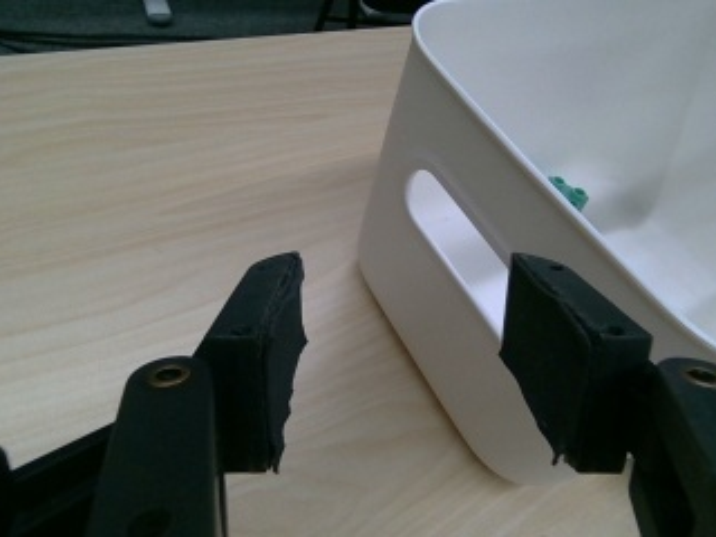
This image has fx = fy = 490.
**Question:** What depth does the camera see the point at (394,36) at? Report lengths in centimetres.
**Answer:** 47 cm

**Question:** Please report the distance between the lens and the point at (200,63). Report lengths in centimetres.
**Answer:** 38 cm

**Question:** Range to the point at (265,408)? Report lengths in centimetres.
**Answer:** 8 cm

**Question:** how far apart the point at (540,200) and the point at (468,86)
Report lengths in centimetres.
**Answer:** 13 cm

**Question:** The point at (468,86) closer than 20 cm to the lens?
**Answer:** no

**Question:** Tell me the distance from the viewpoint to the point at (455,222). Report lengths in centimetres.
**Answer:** 32 cm

